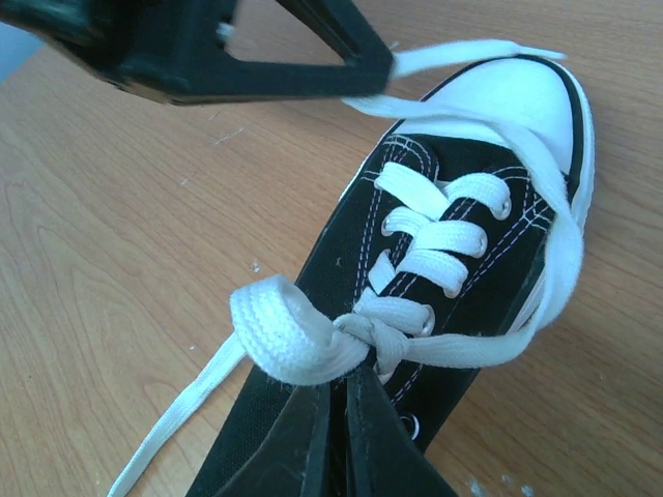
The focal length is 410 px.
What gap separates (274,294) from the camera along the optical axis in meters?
0.09

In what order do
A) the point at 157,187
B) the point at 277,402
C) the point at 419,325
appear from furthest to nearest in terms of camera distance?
the point at 157,187 → the point at 277,402 → the point at 419,325

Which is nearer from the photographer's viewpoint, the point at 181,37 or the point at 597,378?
the point at 181,37

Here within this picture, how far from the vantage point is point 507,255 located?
12.5 centimetres

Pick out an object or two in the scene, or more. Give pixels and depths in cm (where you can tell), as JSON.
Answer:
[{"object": "lace strand", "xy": [471, 52]}, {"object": "table", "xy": [114, 228], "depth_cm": 26.2}]

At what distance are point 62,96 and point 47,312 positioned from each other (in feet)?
0.79

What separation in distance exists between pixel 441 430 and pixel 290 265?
99 millimetres

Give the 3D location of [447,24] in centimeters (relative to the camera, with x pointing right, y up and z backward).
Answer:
(6.9, 13.3, -24.0)

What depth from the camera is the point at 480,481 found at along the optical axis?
133mm

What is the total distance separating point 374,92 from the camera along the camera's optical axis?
5.77 inches

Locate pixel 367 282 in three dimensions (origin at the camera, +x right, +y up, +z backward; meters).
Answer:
(0.012, -0.012, -0.140)

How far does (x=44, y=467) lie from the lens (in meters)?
0.20

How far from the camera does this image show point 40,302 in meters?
0.25

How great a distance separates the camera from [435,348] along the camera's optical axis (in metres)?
0.10

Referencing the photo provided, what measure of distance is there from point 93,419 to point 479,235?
199mm

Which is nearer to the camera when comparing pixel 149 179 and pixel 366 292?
pixel 366 292

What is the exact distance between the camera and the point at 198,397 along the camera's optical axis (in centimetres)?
18.2

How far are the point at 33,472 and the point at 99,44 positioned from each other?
0.21m
